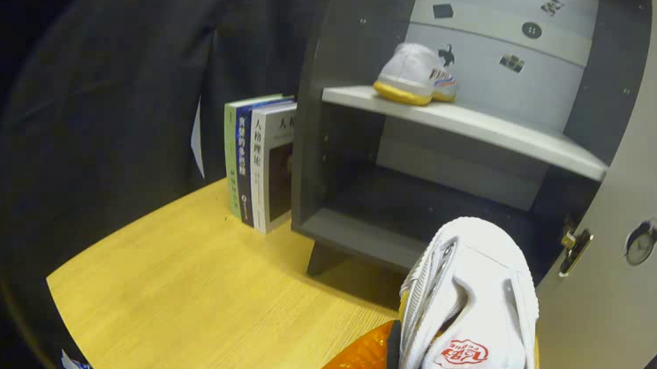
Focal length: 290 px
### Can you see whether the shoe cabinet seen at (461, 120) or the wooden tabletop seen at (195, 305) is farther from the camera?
The wooden tabletop is more distant.

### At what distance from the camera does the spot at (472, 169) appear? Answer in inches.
19.6 inches.

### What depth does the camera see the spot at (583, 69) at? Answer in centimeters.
32.6 centimeters.

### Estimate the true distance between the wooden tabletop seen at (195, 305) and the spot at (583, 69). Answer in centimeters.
Approximately 79.3 centimeters.

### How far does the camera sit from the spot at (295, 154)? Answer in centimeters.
Approximately 34.4 centimeters.

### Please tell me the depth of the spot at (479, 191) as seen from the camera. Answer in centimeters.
Estimated at 50.4 centimeters.

